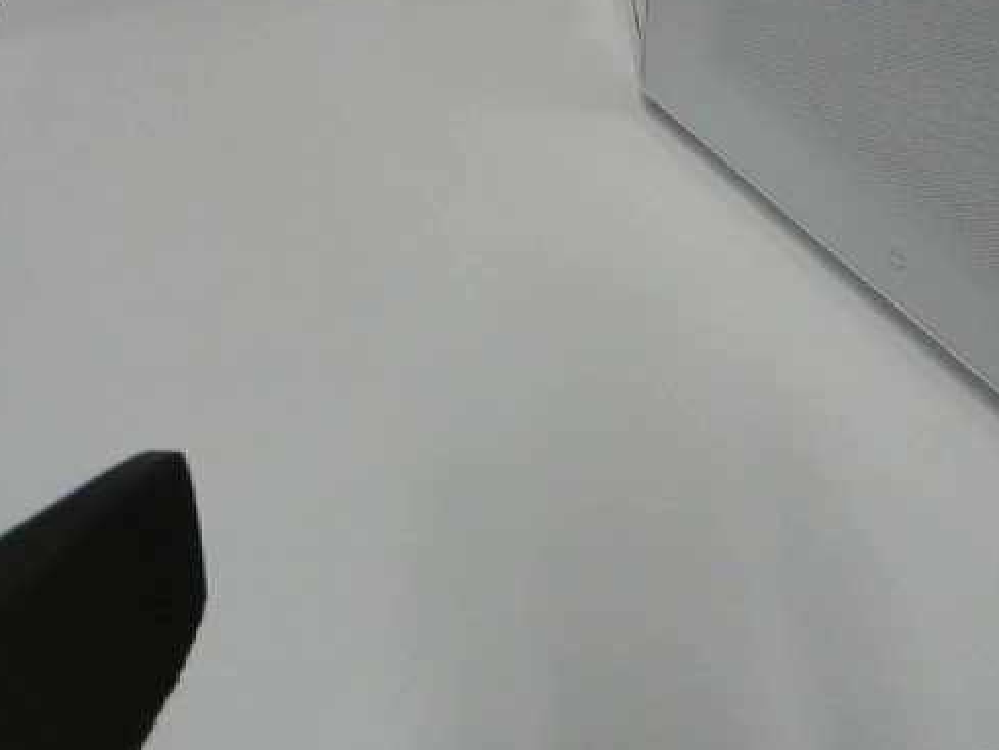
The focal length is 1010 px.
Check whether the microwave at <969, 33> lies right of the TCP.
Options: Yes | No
Yes
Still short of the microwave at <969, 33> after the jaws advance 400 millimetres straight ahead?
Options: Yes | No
No
